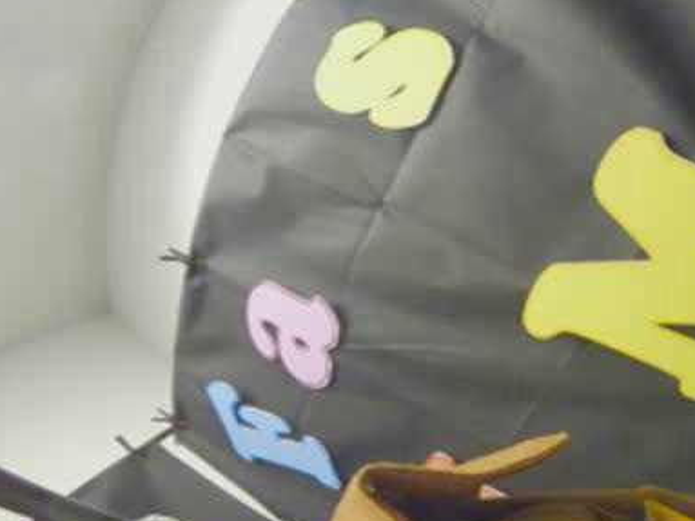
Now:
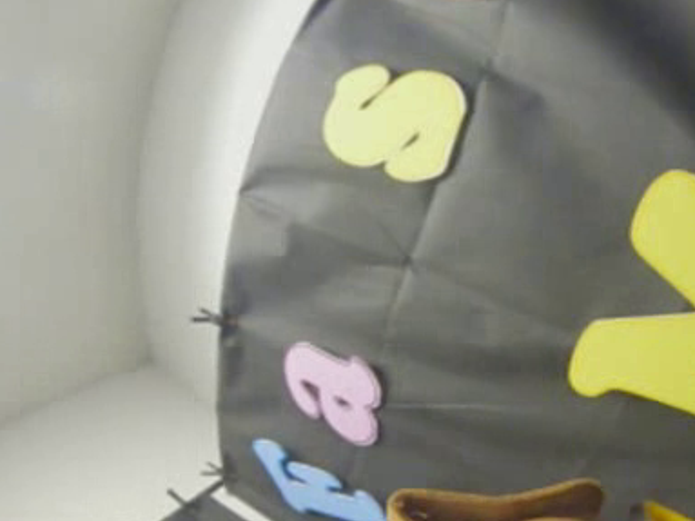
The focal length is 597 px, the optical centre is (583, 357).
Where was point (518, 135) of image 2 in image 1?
[497, 90]
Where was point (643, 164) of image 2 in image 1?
[611, 121]
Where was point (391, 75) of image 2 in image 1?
[386, 31]
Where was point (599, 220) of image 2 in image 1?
[565, 170]
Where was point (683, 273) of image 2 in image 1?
[639, 222]
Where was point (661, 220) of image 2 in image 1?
[623, 172]
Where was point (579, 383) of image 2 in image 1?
[532, 326]
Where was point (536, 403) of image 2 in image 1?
[489, 345]
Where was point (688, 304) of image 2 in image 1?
[642, 252]
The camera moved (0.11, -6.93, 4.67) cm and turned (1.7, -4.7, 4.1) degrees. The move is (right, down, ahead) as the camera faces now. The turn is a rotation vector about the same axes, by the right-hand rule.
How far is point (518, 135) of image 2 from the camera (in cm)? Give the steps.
Match in image 1: (497, 90)
Lens distortion: too large to triangulate
Estimated depth: about 79.3 cm
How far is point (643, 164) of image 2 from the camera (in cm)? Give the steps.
Match in image 1: (611, 121)
Lens distortion: too large to triangulate
Estimated depth: about 73.5 cm
